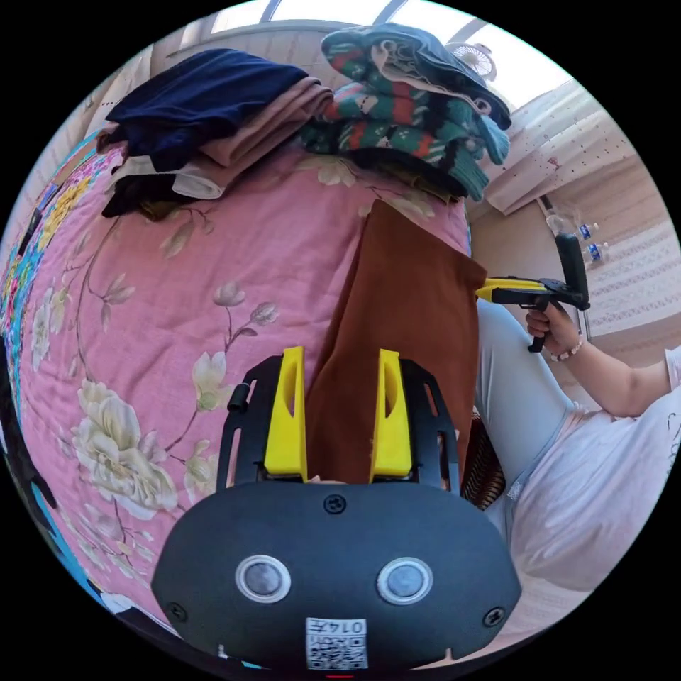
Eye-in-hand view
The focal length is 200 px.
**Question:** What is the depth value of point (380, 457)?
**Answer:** Approximately 6.5 cm.

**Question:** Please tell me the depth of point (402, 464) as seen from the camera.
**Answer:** 6.2 cm or so.

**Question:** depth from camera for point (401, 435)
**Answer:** Looks like 7.2 cm.

